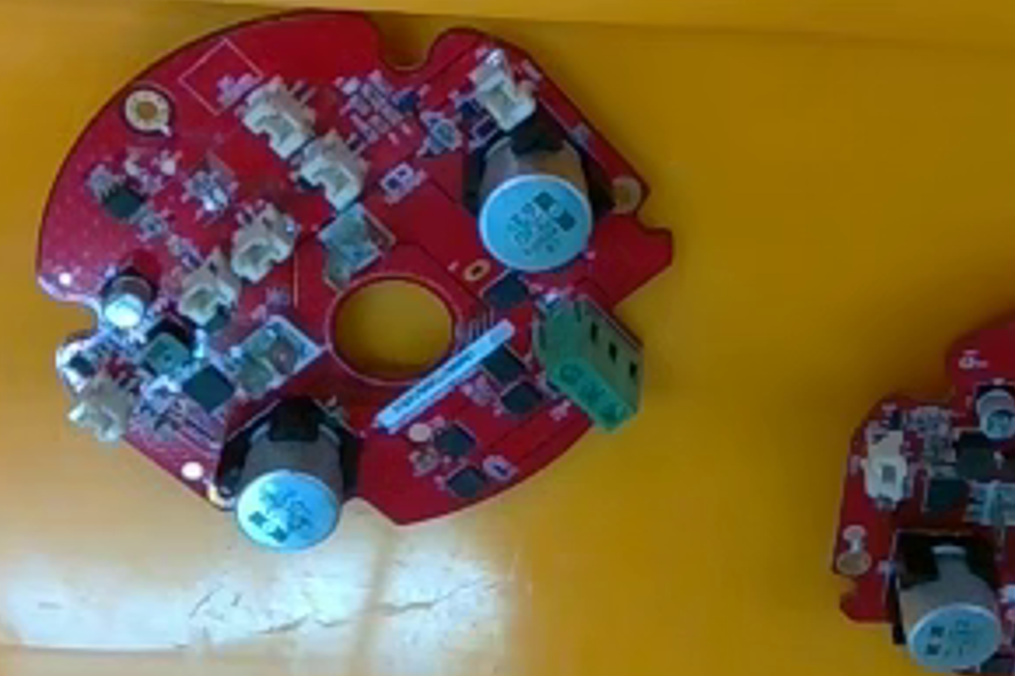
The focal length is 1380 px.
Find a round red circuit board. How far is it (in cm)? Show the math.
Position in the image: (183, 169)
Edge pixels: (42, 225), (621, 299)
Size in the image = √((621 - 42)² + (299 - 225)²) = 584 px
Real size ≈ 8.7 cm
Distance from the camera = focal length × real size / size in the image = 1380 × 8.7 / 584 = 20.6 cm
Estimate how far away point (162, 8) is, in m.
0.20
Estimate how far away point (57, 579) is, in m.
0.24
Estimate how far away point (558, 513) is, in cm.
24.0
